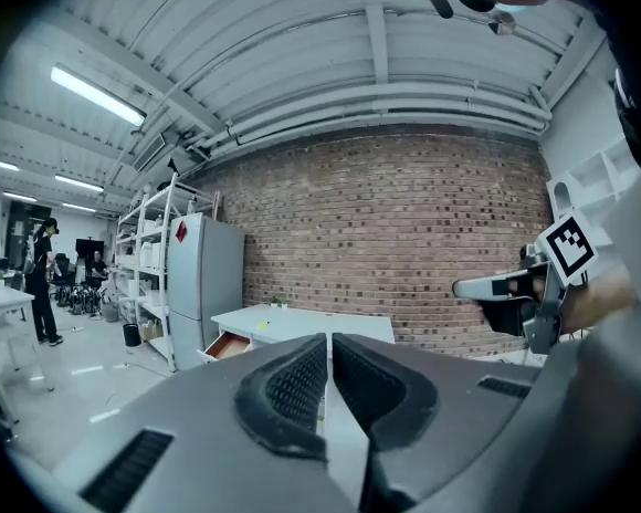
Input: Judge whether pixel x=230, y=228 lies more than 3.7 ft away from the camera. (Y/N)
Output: Y
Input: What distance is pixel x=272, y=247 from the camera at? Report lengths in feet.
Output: approximately 5.2 ft
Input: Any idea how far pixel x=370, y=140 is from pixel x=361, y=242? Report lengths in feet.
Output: approximately 3.3 ft
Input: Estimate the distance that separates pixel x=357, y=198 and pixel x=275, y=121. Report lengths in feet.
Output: approximately 3.9 ft
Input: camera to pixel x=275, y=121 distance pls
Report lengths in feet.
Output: approximately 4.6 ft
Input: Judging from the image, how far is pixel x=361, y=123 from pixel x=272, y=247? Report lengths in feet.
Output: approximately 5.0 ft
